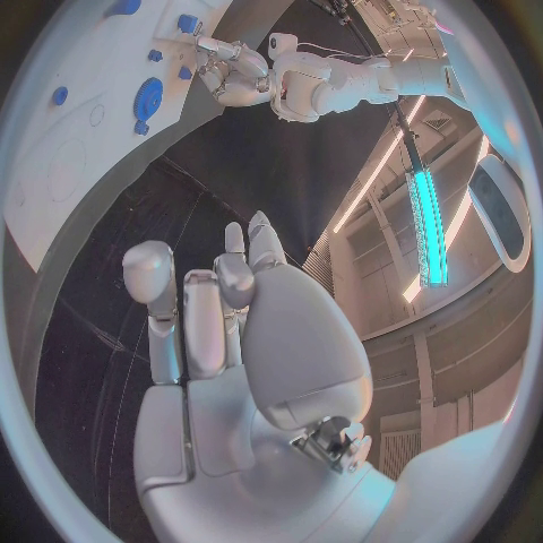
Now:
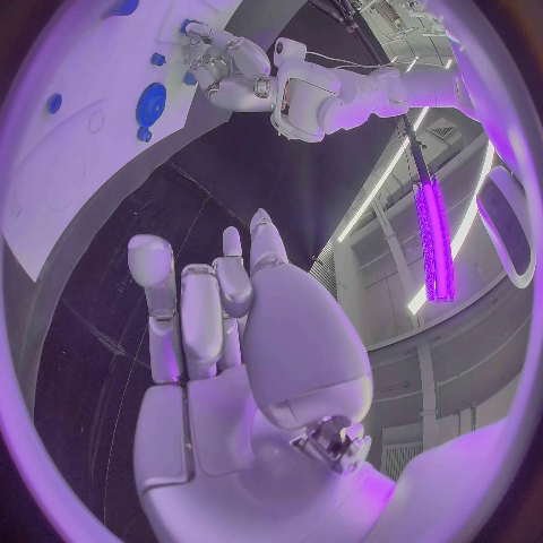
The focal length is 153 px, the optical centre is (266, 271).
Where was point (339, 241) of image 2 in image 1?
[335, 232]
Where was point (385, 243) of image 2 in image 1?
[380, 234]
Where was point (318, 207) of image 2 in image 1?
[313, 198]
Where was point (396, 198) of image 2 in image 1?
[391, 189]
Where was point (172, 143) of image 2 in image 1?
[168, 136]
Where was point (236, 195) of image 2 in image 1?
[231, 188]
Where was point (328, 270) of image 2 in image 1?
[324, 261]
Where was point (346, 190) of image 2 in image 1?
[340, 181]
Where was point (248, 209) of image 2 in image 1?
[243, 203]
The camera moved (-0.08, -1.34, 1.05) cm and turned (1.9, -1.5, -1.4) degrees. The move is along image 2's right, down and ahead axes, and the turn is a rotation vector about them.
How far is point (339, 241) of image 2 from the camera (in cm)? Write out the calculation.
Same point in image 1: (335, 232)
Lens distortion: too large to triangulate
Depth by eye: about 254.7 cm
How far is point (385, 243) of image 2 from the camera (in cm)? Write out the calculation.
Same point in image 1: (380, 234)
Lens distortion: too large to triangulate
Depth by eye: about 240.4 cm
